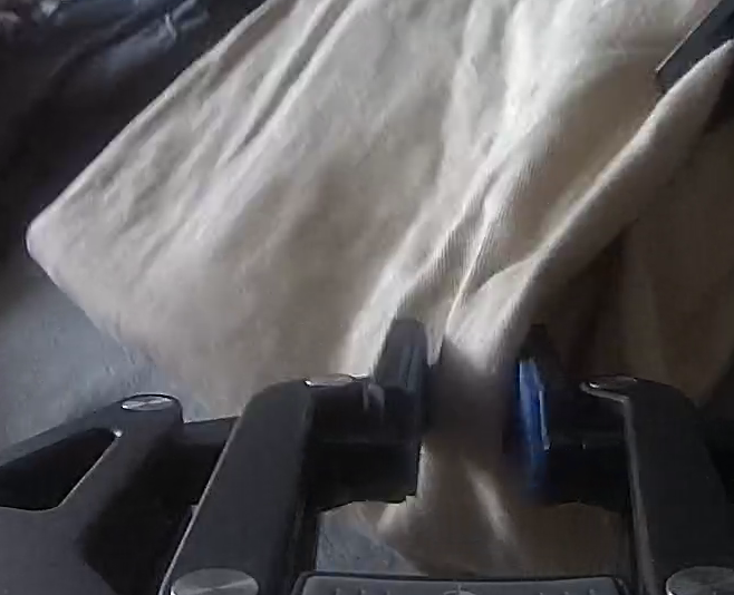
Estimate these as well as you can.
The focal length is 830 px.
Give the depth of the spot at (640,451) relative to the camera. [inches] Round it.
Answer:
I'd say 4 inches.
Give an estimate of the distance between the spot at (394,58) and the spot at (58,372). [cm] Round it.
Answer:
That's roughly 19 centimeters.
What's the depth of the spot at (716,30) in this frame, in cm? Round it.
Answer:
Looks like 15 centimeters.
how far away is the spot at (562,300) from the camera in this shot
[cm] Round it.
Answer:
Looks like 15 centimeters.
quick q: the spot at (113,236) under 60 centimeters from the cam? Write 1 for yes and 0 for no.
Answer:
1
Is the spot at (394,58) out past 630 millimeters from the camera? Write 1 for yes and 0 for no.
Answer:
0
